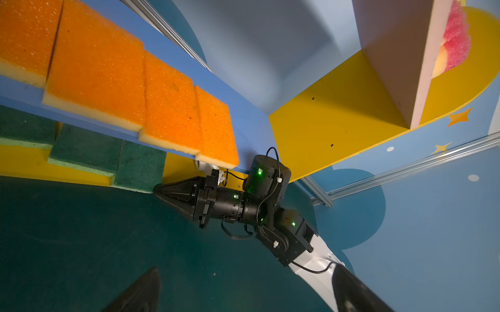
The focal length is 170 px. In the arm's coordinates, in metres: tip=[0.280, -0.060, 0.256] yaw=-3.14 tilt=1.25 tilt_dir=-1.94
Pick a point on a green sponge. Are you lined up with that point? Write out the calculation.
Green sponge: pixel (138, 167)
Going straight down, the gripper lands at: (104, 295)
Gap right in the picture ≈ -0.025 m, after correcting for the viewing angle (in raw pixels, the point is right of the landing spot)
Gap up in the picture ≈ 0.163 m
Picture right, in the arm's axes = (cos(yaw), sin(yaw)) = (cos(-3.14), sin(-3.14)) = (-1.000, -0.002)
Picture up, in the arm's axes = (-sin(yaw), cos(yaw)) = (0.002, -1.000)
Move = gap right × picture right + gap up × picture up = -0.025 × (-1.000, -0.002) + 0.163 × (0.002, -1.000) = (0.025, -0.163) m
Target = tip + move = (0.280, -0.060) + (0.025, -0.163) = (0.305, -0.223) m
Length of the move = √(0.025² + (-0.163)²) = 0.165 m
Lined up (within 0.02 m)? 0.165 ≥ 0.02, so no
